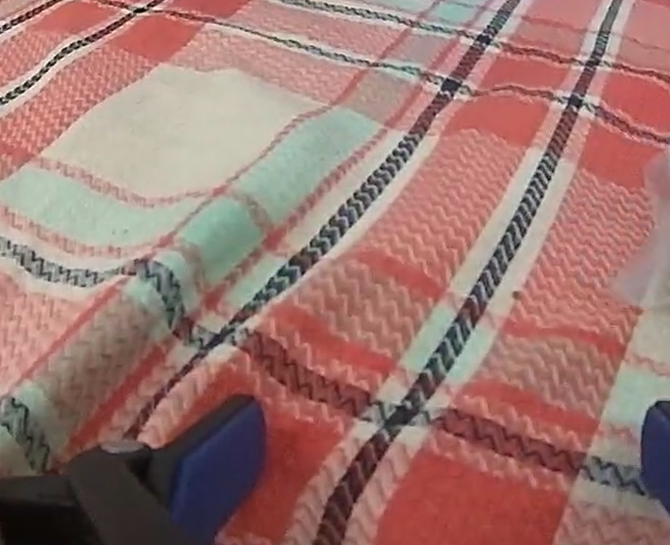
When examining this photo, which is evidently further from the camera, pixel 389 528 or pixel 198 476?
pixel 389 528

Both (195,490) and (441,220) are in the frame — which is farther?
(441,220)

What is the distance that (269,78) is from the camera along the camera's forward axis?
278 mm

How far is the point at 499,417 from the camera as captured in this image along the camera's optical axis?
159 mm

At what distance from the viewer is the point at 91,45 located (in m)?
0.298

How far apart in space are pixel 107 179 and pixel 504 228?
0.119 meters

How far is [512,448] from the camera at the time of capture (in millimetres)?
152

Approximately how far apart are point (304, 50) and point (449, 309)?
0.512ft

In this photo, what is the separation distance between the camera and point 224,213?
0.196 metres

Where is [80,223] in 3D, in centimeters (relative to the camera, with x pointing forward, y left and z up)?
(20.7, 7.2, 1.3)

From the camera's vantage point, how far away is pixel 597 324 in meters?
0.182

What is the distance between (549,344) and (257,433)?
0.076 m

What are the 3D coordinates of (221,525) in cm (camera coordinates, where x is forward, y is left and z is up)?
(12.3, 2.0, -4.2)

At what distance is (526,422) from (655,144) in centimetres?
14.2

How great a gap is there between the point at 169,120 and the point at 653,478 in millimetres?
191

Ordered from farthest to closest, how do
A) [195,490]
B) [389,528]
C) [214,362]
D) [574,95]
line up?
[574,95] > [214,362] > [389,528] > [195,490]

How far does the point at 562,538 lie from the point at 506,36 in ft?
0.808

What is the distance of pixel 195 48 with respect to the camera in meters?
0.300

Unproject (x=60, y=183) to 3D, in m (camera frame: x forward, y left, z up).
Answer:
(0.222, 0.084, 0.026)

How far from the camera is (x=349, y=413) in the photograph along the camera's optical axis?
0.158 m

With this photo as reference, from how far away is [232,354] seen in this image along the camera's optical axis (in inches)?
6.70

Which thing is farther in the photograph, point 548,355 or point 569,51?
point 569,51

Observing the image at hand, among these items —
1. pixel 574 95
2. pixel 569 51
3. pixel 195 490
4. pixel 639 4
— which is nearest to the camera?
pixel 195 490
